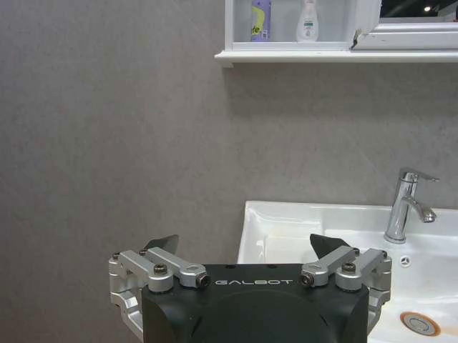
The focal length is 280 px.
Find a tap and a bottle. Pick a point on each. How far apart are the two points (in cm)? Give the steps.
Tap: pixel (408, 181), depth ≈ 66.7 cm
Bottle: pixel (308, 25), depth ≈ 61.7 cm
Gap in the image plane ≈ 42.9 cm
Depth gap = 66.7 − 61.7 = 5.0 cm
Straight-line distance = √(gap in the image plane² + depth gap²) = √(42.9² + 5.0²) = 43.2 cm
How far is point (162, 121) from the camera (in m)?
0.794
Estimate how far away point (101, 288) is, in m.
0.954
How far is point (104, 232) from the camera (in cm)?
90.0
